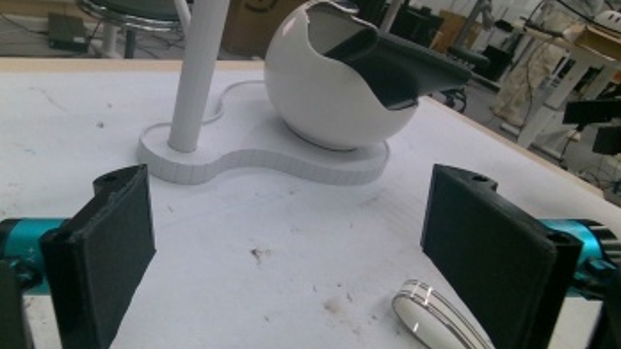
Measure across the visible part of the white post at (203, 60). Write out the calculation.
Actual size ~ 1.8 cm
Edge pixels: (184, 57), (214, 63)
Size in the image = sqrt((214 - 184)**2 + (63 - 57)**2) = 31 px
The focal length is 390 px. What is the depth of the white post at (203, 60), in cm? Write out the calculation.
Distance = focal length * actual size / size in the image = 390 * 1.8 / 31 = 22.6 cm
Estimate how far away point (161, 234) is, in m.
0.216
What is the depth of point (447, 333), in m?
0.197
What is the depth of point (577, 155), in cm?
267.3
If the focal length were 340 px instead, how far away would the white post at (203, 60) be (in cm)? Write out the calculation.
Distance = focal length * actual size / size in the image = 340 * 1.8 / 31 = 19.7 cm
